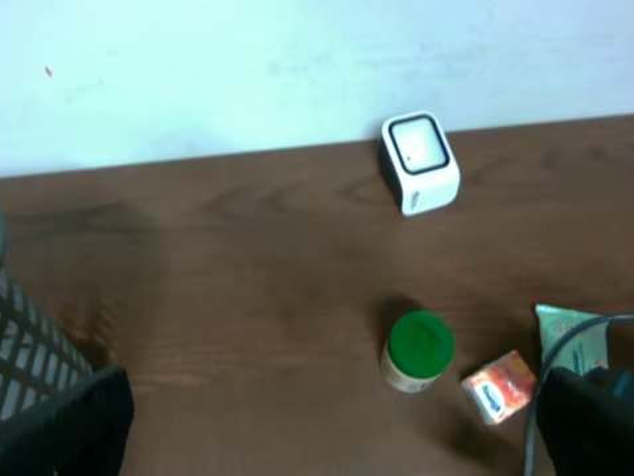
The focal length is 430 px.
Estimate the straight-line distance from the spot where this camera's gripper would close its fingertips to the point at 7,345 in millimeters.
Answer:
307

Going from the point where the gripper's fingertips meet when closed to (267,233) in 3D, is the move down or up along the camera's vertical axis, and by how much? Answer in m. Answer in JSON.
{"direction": "up", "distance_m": 0.040}

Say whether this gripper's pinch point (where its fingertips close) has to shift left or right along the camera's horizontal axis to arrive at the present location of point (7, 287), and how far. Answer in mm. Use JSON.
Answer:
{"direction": "left", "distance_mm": 223}

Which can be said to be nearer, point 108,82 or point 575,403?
point 575,403

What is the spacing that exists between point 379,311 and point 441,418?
143 mm

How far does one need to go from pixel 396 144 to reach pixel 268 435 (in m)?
0.402

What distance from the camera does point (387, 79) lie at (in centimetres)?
61.9

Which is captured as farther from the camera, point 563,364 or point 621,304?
point 621,304

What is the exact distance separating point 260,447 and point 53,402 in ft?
1.423

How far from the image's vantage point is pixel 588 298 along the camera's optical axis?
55.0cm

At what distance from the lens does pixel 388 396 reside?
48.9 cm

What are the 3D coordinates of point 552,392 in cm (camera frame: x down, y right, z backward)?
(3.3, 5.1, -9.0)

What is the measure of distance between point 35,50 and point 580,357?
736 mm

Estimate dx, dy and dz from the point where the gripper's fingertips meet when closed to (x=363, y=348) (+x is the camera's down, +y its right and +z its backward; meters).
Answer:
(0.100, 0.055, -0.424)

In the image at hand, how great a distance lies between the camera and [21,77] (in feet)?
1.787

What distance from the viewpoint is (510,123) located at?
722 mm

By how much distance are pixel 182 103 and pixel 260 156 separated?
0.141m

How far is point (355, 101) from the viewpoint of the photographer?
64.3 centimetres

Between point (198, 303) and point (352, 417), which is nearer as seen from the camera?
point (352, 417)

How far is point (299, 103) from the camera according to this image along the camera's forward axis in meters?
0.634

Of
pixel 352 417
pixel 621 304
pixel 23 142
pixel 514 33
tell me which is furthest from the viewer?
pixel 23 142

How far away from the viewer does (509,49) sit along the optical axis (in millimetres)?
601

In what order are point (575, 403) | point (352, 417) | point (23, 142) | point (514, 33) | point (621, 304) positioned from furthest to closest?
point (23, 142) > point (514, 33) > point (621, 304) > point (352, 417) > point (575, 403)

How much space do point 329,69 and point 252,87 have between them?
10.9 cm

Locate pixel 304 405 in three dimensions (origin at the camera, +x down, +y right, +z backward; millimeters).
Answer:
(189, -14, -485)

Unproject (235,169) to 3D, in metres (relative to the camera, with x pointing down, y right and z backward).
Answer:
(-0.106, -0.126, -0.674)

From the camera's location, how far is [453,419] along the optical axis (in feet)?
1.554
